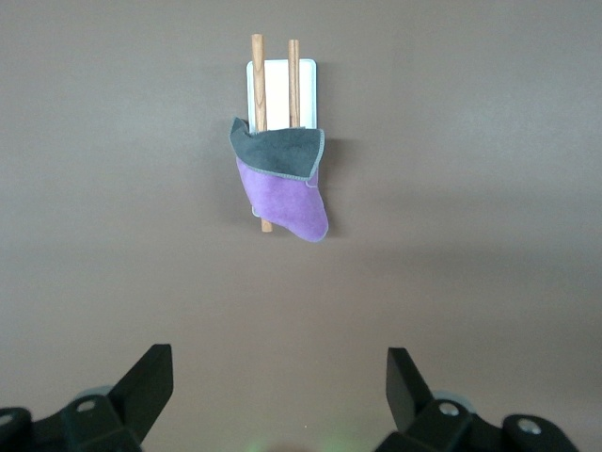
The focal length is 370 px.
Distance from camera: which is greater, pixel <305, 201> or pixel <506, 279>? pixel <506, 279>
From the camera, how far is pixel <440, 305>? about 622 millimetres
Tell me how far it is between pixel <440, 305> and pixel <388, 281>. about 100 millimetres
what depth is pixel <500, 368> at about 638 millimetres
In this picture, how far from the camera is pixel <388, 281>? about 618 millimetres
